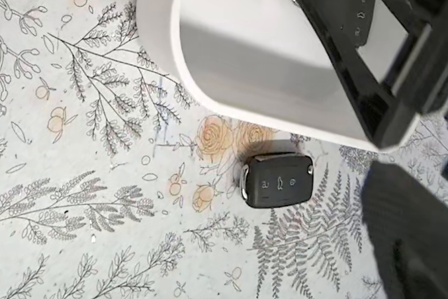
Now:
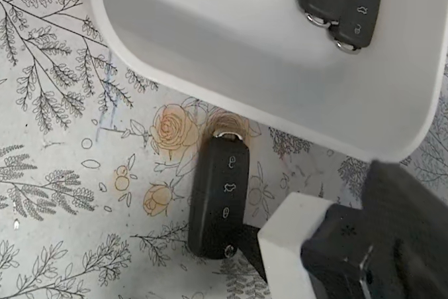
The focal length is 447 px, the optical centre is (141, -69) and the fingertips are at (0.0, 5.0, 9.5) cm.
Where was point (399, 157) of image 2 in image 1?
[401, 145]
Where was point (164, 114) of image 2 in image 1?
[206, 124]
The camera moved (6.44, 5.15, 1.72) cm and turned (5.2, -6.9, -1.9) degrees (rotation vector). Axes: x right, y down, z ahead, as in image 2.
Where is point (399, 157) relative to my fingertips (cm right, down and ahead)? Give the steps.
Match in image 1: (401, 145)
Lens distortion: small
Without the rotation = (401, 145) rotated by (-5.2, 6.9, 1.9) degrees = (487, 230)
Disparity in x = 487 − 399 = 88 px
Pixels from centre = 487 − 141 = 346 px
Depth = (focal length × move right − pixels from centre × move ahead) ÷ disparity = (447 × 6.44 − 346 × 1.72) ÷ 88 = (2878.68 − 595.12) ÷ 88 = 2283.56 ÷ 88 = 25.9 cm
Right of the camera ≈ 15.0 cm
Down from the camera ≈ 12.2 cm
From the fingertips = (right, down, depth) − fingertips = (15.0, 12.2, 25.9) − (0.0, 5.0, 9.5) = (15.0, 7.2, 16.4) cm
Between the fingers? no
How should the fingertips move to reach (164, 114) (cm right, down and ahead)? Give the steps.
Match in image 1: (206, 124)
Lens distortion: small
Without the rotation = (206, 124) rotated by (-5.2, 6.9, 1.9) degrees = (259, 183)
Disparity in x = 259 − 164 = 95 px
Pixels from centre = 259 − 141 = 118 px
Depth = (focal length × move right − pixels from centre × move ahead) ÷ disparity = (447 × 6.44 − 118 × 1.72) ÷ 95 = (2878.68 − 202.96) ÷ 95 = 2675.72 ÷ 95 = 28.2 cm
Right of the camera ≈ 1.5 cm
Down from the camera ≈ 10.7 cm
From the fingertips = (right, down, depth) − fingertips = (1.5, 10.7, 28.2) − (0.0, 5.0, 9.5) = (1.5, 5.7, 18.7) cm
Between the fingers? no
